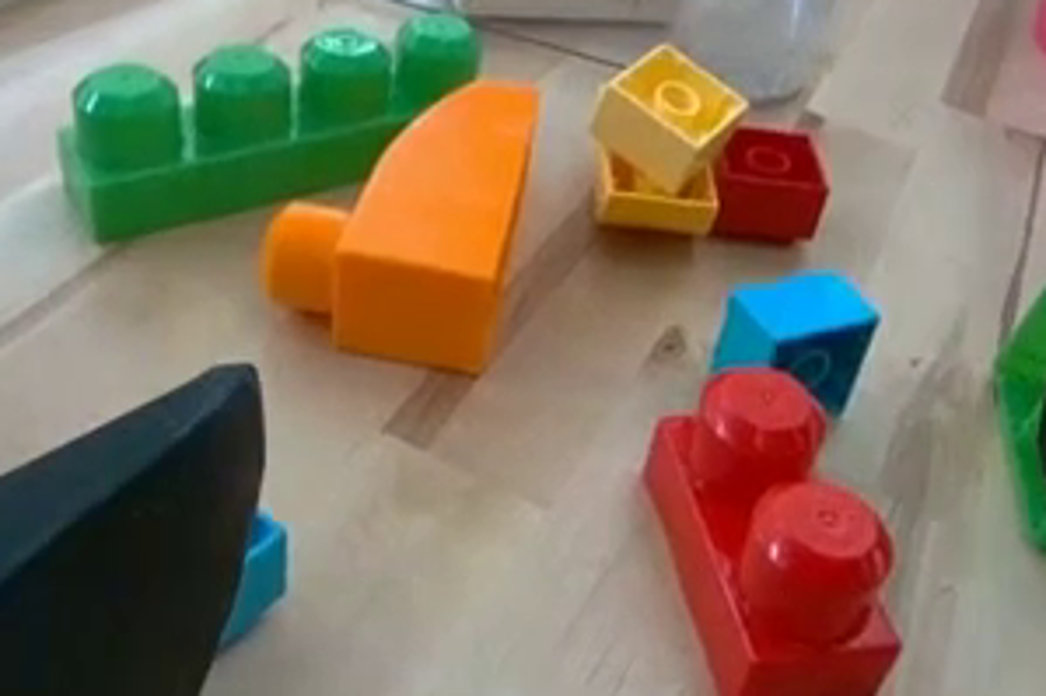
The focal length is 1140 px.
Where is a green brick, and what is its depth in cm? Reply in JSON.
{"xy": [278, 134], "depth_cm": 31.8}
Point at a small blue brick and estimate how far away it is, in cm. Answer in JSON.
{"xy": [799, 320], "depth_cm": 26.5}
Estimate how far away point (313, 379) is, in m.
0.268
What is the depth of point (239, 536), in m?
0.099
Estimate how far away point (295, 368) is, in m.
0.271
